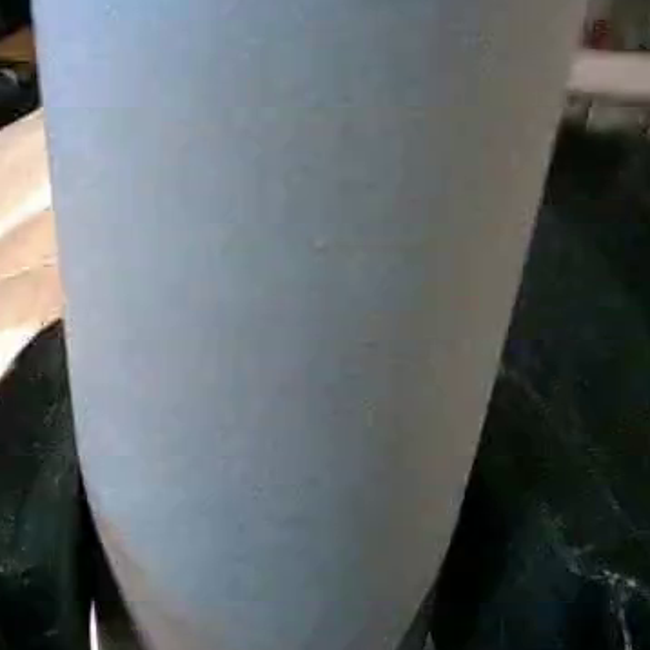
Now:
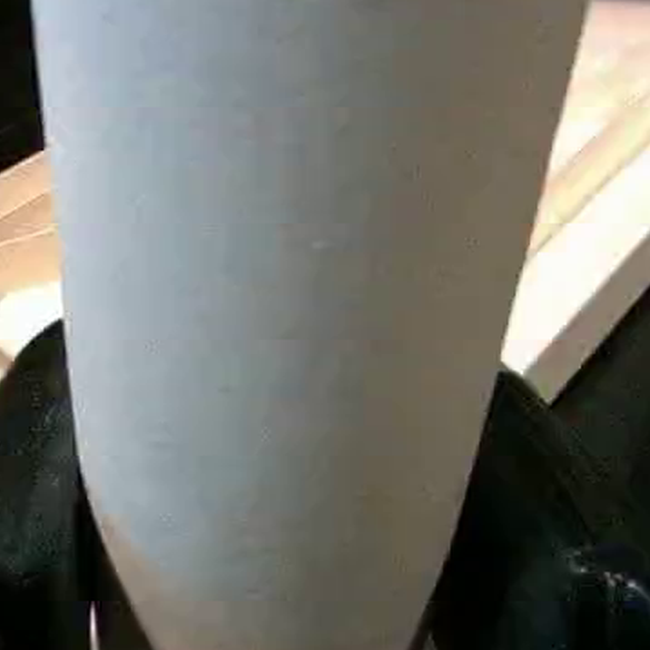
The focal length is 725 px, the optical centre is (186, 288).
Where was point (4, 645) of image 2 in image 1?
on the gripper
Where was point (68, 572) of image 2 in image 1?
on the gripper
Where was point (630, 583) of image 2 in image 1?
on the gripper
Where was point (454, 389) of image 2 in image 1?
on the gripper
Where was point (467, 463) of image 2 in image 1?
on the gripper
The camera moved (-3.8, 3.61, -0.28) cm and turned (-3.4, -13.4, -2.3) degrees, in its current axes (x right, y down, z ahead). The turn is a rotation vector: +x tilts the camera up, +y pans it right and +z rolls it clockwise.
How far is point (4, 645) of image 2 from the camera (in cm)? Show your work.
In image 1: it moves with the camera, so can't triangulate
Estimated depth ≈ 5.9 cm
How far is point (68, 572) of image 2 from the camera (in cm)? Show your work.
In image 1: it moves with the camera, so can't triangulate
Estimated depth ≈ 6.5 cm
